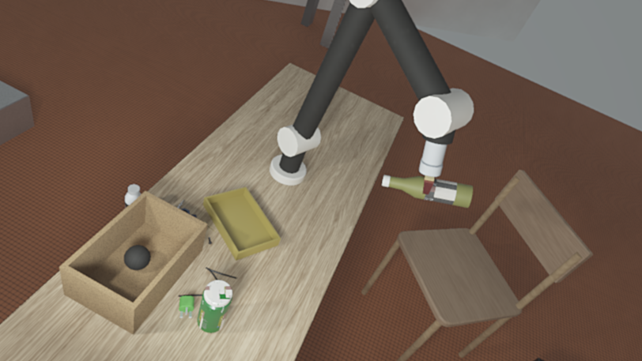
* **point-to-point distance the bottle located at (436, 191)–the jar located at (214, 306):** 62.9 cm.
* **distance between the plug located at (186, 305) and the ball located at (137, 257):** 17.6 cm.
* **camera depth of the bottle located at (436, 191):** 115.8 cm.
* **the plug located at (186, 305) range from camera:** 109.2 cm.
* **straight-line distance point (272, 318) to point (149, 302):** 32.4 cm.
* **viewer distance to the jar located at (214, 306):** 101.0 cm.
